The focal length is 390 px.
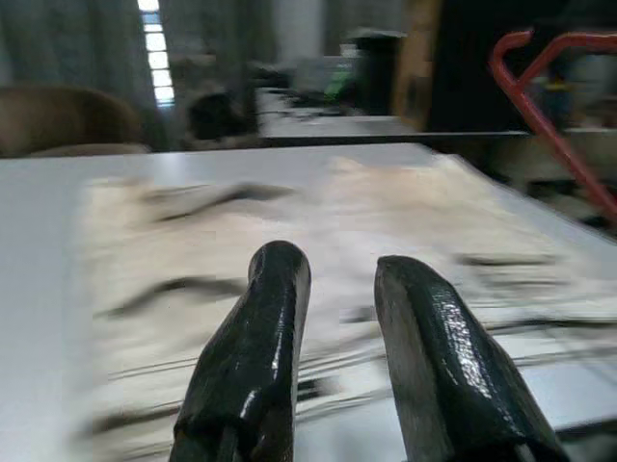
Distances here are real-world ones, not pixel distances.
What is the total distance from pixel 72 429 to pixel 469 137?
3.240ft

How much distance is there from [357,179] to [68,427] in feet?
1.498

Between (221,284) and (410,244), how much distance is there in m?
0.198

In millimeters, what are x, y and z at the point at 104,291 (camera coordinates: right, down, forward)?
(-165, 48, 311)

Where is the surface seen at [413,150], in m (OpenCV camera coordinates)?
(0.203, -0.162, 0.795)

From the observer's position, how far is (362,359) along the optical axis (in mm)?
258

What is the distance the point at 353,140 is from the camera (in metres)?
0.917

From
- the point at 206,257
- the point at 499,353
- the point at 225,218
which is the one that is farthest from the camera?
the point at 225,218

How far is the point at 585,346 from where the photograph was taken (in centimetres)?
27.7

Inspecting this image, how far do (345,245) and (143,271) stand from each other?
7.38 inches

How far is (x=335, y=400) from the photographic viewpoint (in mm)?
231

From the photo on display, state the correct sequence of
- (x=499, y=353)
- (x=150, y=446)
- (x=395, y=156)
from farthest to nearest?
(x=395, y=156)
(x=150, y=446)
(x=499, y=353)

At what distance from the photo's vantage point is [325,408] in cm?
22.7

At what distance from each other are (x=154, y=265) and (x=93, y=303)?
0.064m

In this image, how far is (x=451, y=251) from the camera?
0.388 metres

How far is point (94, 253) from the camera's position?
0.371m

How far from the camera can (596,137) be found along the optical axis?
0.863 metres

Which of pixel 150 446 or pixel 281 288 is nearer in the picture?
pixel 281 288

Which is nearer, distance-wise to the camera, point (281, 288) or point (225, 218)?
point (281, 288)

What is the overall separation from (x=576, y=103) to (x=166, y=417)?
967 mm

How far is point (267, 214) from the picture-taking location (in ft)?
1.498

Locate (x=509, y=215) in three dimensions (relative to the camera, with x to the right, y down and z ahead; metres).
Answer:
(0.245, -0.020, 0.489)

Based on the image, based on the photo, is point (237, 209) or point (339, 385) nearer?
point (339, 385)
